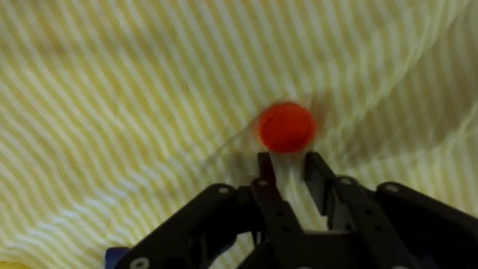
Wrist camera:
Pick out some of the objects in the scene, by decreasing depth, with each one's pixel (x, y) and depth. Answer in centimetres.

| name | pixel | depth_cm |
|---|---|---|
| blue plastic object | [112, 255] | 18.7 |
| red bottle cap | [288, 127] | 15.5 |
| yellow striped cloth | [114, 114] | 15.5 |

